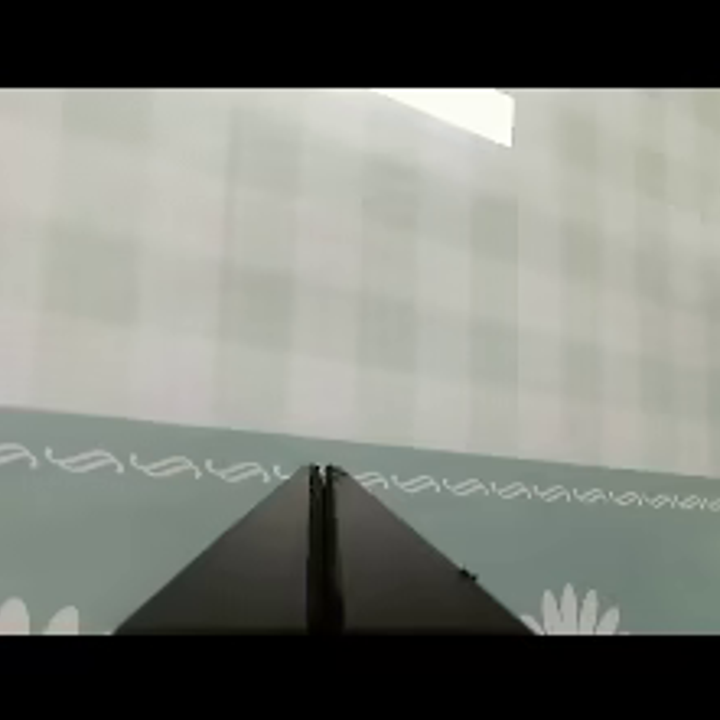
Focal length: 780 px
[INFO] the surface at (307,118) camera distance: 40.0 centimeters.
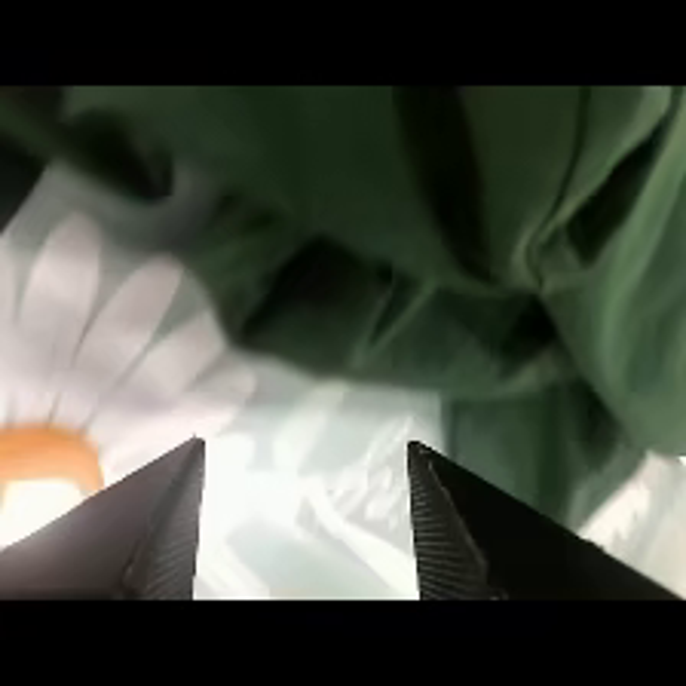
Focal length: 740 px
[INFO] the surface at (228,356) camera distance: 17.8 centimeters.
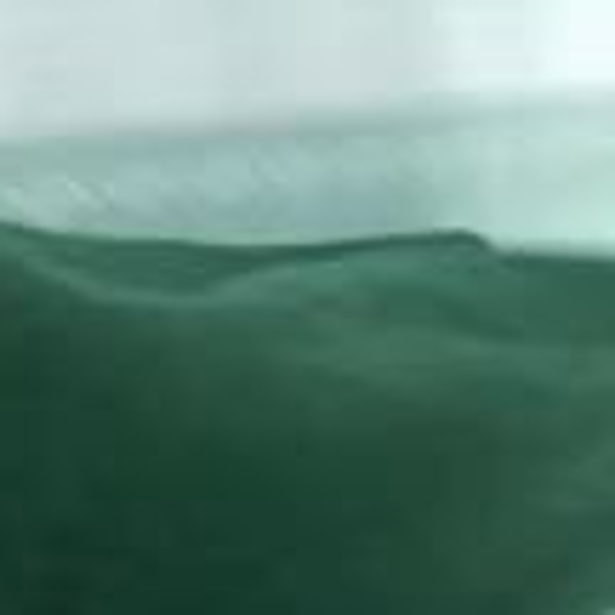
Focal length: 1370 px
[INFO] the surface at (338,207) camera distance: 50.3 centimeters.
